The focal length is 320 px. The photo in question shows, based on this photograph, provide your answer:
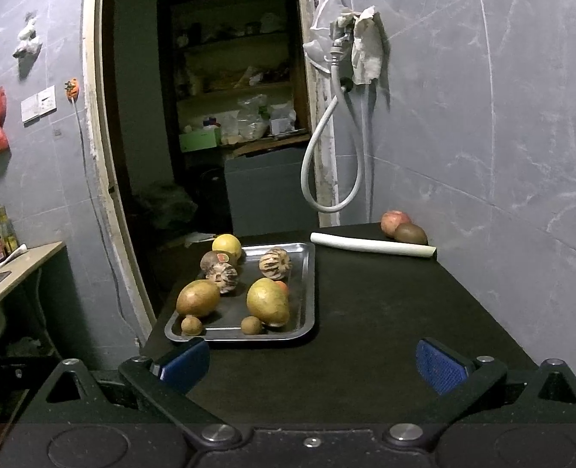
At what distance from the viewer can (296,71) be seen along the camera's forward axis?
197.2 centimetres

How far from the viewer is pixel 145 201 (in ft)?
5.976

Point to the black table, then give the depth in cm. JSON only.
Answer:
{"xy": [374, 310], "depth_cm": 42.1}

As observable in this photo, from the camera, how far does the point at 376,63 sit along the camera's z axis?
0.627 m

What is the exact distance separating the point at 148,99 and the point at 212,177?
77.4 centimetres

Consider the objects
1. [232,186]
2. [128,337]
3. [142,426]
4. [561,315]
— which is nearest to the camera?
[142,426]

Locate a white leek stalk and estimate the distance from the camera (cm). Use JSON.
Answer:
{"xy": [374, 245], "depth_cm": 58.3}

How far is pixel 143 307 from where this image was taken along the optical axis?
3.611 ft

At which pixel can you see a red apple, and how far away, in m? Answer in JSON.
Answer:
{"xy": [395, 221], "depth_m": 0.628}

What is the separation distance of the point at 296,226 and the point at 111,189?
0.802 metres

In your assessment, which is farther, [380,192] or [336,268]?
[380,192]

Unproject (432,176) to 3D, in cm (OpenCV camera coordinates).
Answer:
(25.5, -10.7, 52.3)

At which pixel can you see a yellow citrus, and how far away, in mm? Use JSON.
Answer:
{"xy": [226, 244], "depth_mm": 598}

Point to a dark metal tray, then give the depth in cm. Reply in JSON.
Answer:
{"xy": [304, 280], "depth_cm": 51.8}

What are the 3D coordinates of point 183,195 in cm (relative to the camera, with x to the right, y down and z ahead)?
(-62.6, -23.8, 185.2)

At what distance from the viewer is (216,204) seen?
1.902 m

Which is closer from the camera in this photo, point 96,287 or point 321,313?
point 321,313

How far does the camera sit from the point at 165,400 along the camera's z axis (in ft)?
0.215

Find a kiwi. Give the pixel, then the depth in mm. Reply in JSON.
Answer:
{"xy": [411, 234], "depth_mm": 569}

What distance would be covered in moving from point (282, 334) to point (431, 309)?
208mm

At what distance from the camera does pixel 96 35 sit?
2.590 feet

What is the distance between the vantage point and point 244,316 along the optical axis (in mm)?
444

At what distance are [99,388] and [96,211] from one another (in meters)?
1.088
